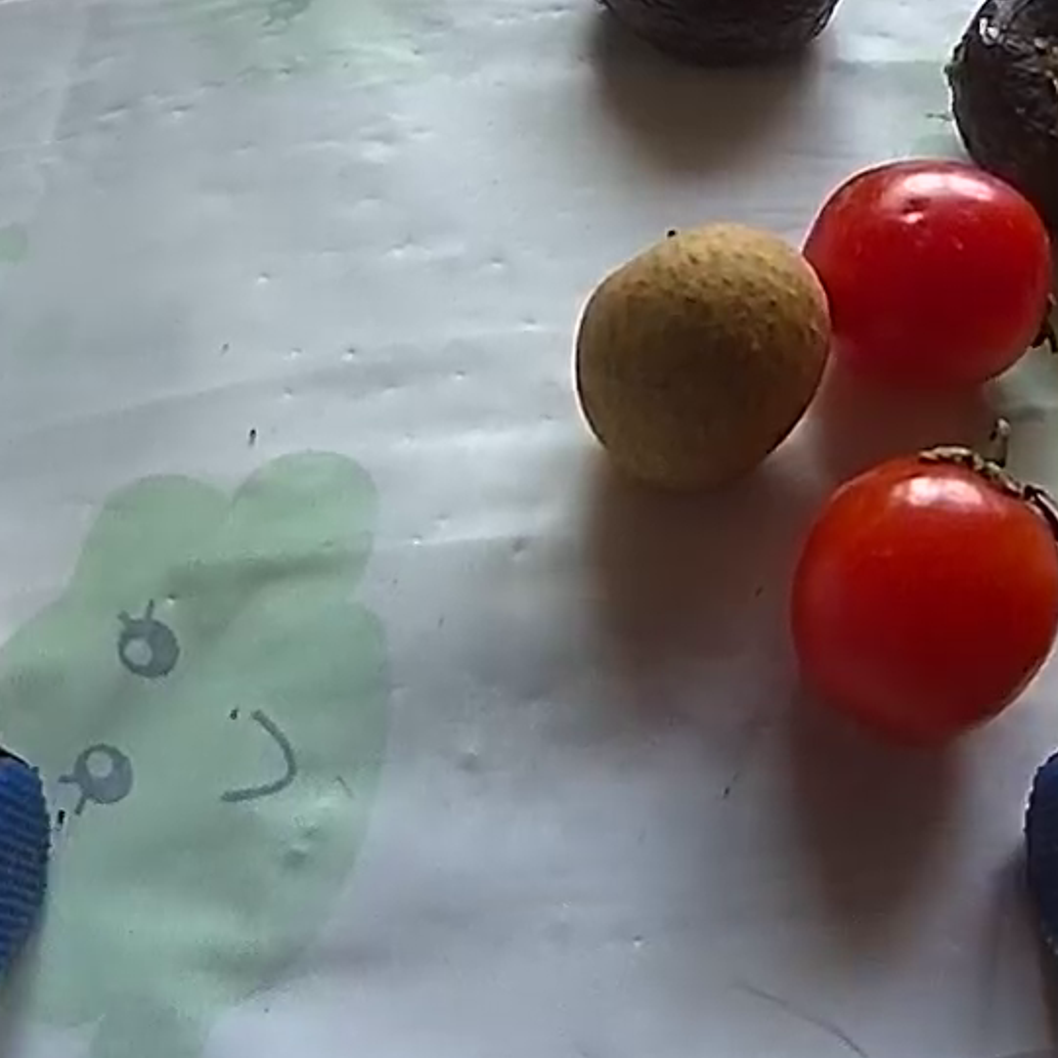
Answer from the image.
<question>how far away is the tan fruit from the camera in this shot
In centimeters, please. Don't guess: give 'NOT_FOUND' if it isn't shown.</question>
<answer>Maybe 11.1 cm.</answer>
